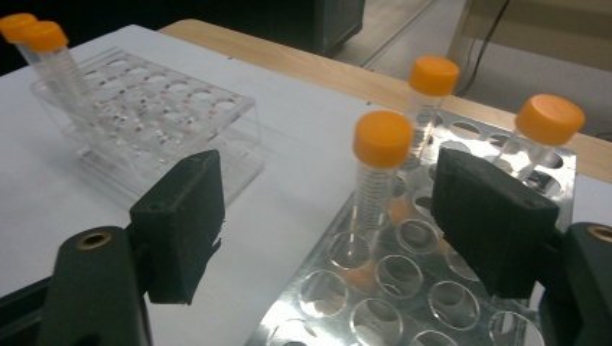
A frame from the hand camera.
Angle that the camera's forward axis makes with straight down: 43°
